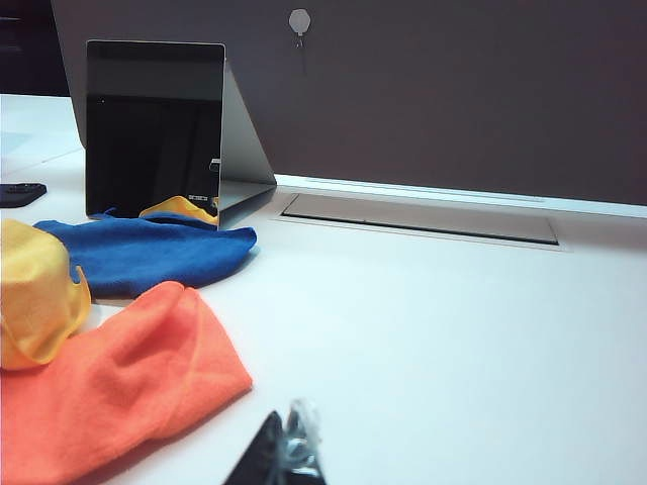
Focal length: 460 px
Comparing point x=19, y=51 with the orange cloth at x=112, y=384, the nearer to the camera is the orange cloth at x=112, y=384.
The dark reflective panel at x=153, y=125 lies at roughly 24 in from the camera.
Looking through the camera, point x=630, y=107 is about 24 in away.
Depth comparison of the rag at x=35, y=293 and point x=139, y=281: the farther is point x=139, y=281.
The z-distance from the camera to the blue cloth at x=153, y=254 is 20 in.
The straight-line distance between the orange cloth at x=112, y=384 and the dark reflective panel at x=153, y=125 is 16 in.
